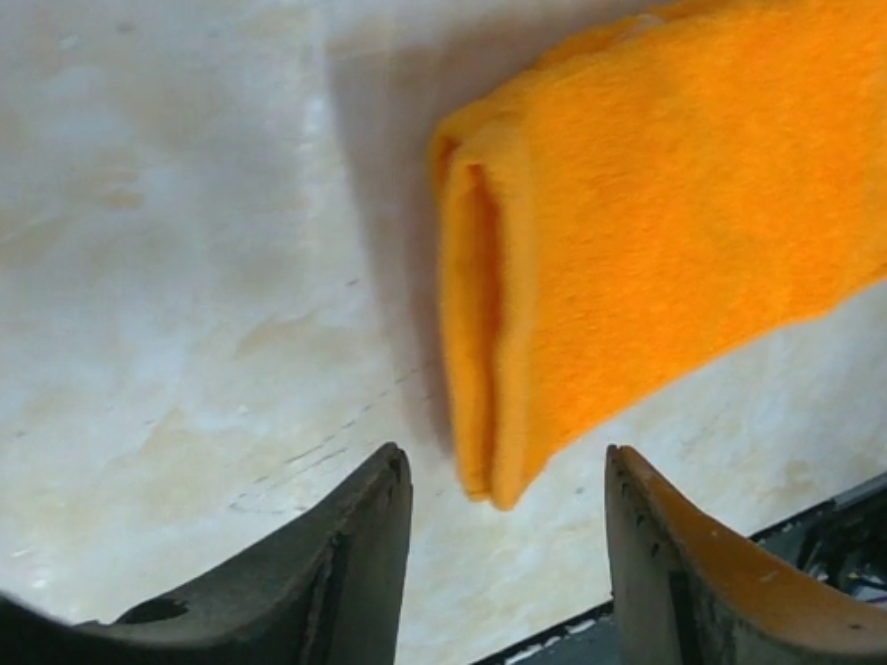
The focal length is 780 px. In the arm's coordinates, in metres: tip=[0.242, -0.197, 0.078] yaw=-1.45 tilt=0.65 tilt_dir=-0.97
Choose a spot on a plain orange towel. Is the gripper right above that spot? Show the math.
Plain orange towel: at (685, 181)
Spot straight below the gripper: (358, 318)
Gap right in the image ~ 0.090 m
Gap up in the image ~ 0.024 m
Image right, in the arm's axes = (cos(yaw), sin(yaw)) = (cos(-1.45), sin(-1.45)) = (0.121, -0.993)
Image up, in the arm's axes = (-sin(yaw), cos(yaw)) = (0.993, 0.121)
Move = gap right * image right + gap up * image up = 0.090 * (0.121, -0.993) + 0.024 * (0.993, 0.121) = (0.035, -0.086) m
New position = tip + move = (0.242, -0.197) + (0.035, -0.086) = (0.277, -0.283) m
Length of the move = sqrt(0.035**2 + (-0.086)**2) = 0.093 m
Lined up (within 0.02 m)? 0.093 >= 0.02, so no
